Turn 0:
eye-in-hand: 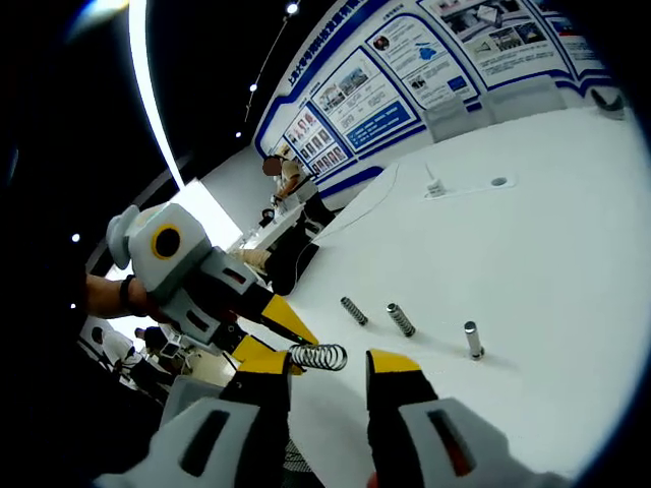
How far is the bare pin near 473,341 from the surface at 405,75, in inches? 92.2 inches
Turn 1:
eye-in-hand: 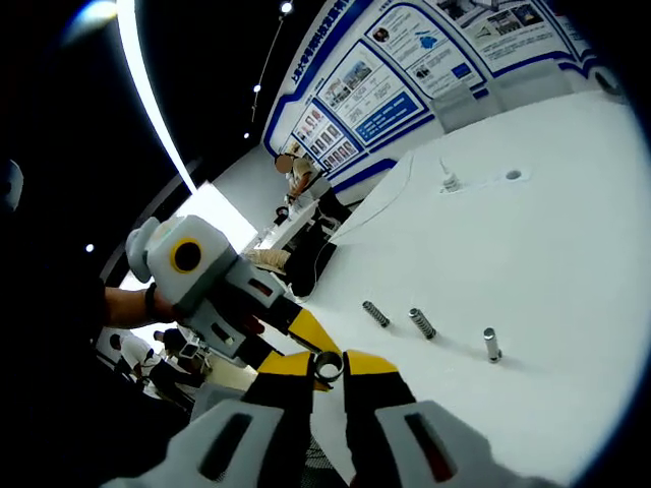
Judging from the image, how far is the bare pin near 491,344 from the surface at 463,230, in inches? 10.1 inches
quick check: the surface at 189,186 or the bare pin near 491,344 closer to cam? the bare pin near 491,344
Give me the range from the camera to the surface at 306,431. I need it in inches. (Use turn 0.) 8.2 inches
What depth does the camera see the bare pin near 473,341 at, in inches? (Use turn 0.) 5.9 inches
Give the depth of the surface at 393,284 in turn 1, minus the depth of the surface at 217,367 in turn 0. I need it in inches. -75.3 inches
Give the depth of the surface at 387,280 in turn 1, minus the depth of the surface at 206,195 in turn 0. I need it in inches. -142.4 inches
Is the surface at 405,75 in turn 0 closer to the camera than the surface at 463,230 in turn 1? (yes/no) no
